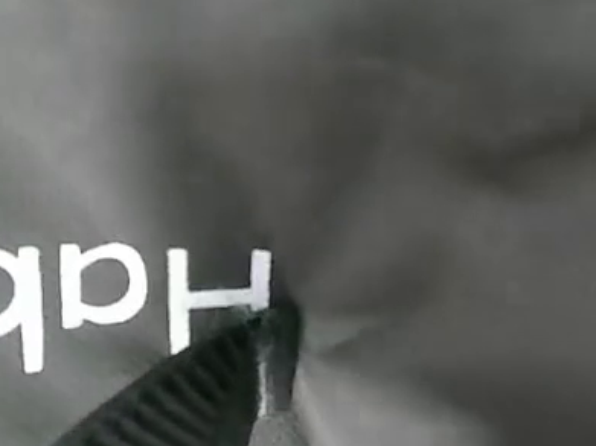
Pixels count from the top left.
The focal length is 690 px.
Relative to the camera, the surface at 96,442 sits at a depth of 0.093 m.
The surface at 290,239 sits 0.120 m from the camera.
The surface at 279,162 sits 0.116 m from the camera.
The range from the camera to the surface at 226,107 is 0.112 m.
